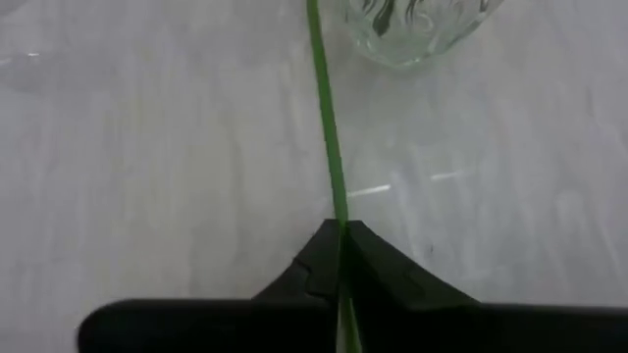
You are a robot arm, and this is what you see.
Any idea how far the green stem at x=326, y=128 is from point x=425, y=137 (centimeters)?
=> ~3.7 cm
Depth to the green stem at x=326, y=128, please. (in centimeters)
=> ~12.0 cm
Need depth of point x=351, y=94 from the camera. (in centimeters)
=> ~12.1 cm
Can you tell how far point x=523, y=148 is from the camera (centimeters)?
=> ~11.2 cm
